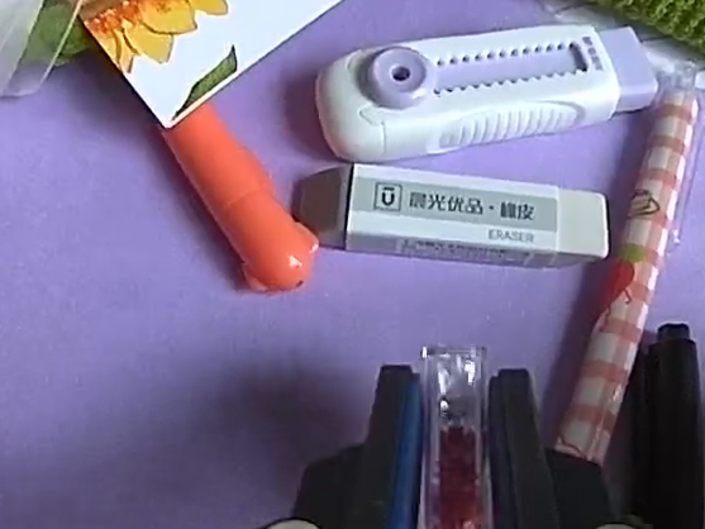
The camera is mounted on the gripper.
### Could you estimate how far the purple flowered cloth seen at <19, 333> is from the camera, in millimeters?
141

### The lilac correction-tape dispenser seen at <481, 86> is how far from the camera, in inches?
6.7

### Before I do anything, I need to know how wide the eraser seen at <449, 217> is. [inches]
0.7

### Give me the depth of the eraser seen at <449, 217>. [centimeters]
15.9

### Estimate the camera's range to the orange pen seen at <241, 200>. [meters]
0.152

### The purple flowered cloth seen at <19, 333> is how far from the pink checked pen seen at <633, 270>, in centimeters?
13.1

